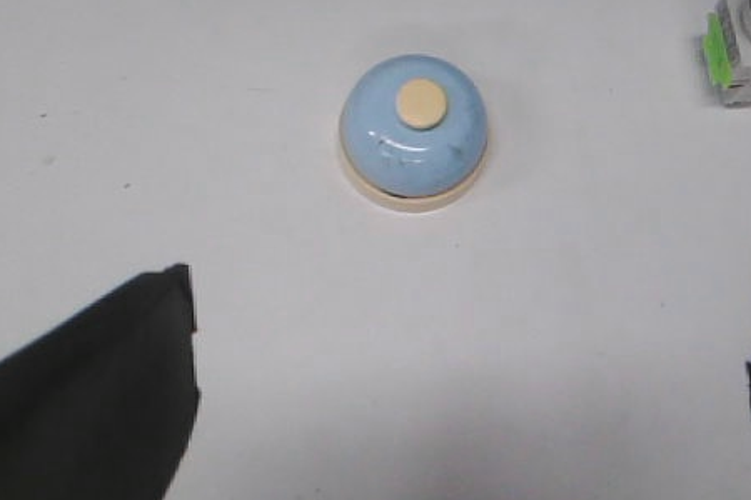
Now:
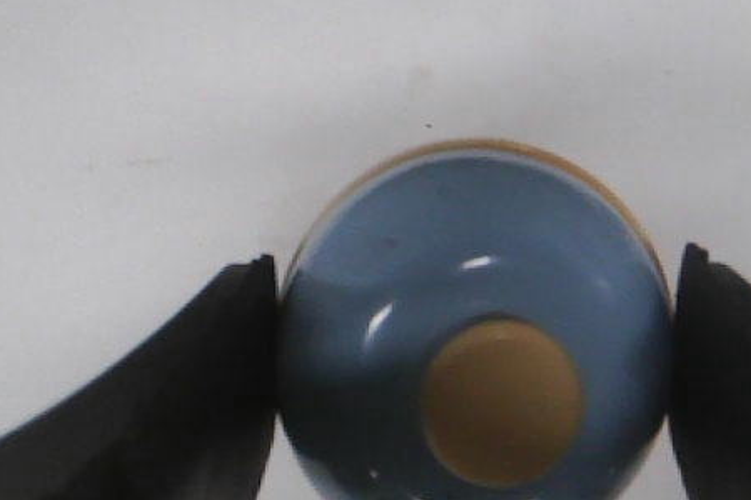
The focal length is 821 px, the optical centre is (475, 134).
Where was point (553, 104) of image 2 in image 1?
[529, 90]
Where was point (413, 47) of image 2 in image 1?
[440, 44]
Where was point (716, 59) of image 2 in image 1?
[640, 77]
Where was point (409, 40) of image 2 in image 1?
[438, 40]
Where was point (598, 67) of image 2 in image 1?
[560, 72]
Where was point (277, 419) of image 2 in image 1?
on the gripper
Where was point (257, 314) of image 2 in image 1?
on the gripper
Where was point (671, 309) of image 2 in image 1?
on the gripper
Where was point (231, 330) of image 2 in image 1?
on the gripper
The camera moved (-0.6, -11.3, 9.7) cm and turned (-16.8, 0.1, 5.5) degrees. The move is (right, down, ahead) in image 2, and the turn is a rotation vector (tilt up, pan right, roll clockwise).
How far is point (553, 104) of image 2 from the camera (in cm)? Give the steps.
Match in image 1: (529, 90)
Lens distortion: small
With the camera's turn undone = (529, 90) rotated by (16.8, -0.1, -5.5) degrees = (514, -168)
Parallax in y = -168 - 104 = -272 px
Pixels from centre = -168 - 134 = -302 px
Depth = (focal length * move down - pixels from centre * move ahead) / parallax = (821 * (-11.3) - (-302) * 9.7) / (-272) = (-9277.3 - (-2929.4)) / (-272) = -6347.9 / (-272) = 23.3 cm
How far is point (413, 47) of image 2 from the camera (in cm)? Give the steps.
Match in image 1: (440, 44)
Lens distortion: small
With the camera's turn undone = (440, 44) rotated by (16.8, -0.1, -5.5) degrees = (414, -211)
Parallax in y = -211 - 47 = -258 px
Pixels from centre = -211 - 134 = -345 px
Depth = (focal length * move down - pixels from centre * move ahead) / parallax = (821 * (-11.3) - (-345) * 9.7) / (-258) = (-9277.3 - (-3346.5)) / (-258) = -5930.8 / (-258) = 23.0 cm
